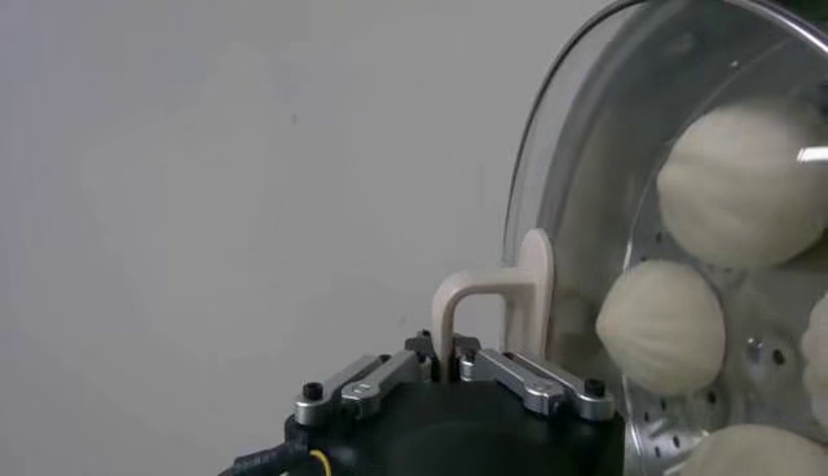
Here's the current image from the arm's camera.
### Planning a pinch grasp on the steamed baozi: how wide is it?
7.0 cm

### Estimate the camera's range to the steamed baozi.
23.2 cm

